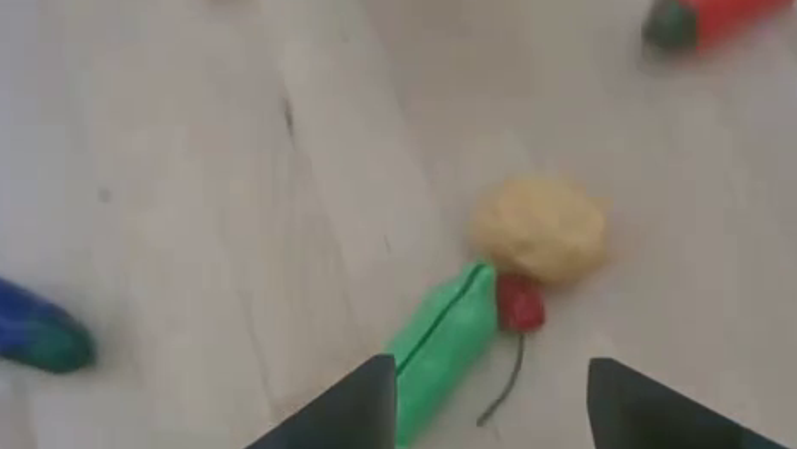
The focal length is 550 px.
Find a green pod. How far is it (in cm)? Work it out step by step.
Position in the image: (446, 336)
Opposite edges: (405, 329), (463, 374)
Size in pixels = √((463 − 405)² + (374 − 329)²) = 73 px
True size ≈ 2.8 cm
Depth = focal length × true size ÷ size in pixels = 550 × 2.8 ÷ 73 = 21.1 cm
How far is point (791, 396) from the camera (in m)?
0.229
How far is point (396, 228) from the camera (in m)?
0.248
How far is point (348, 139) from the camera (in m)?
0.258
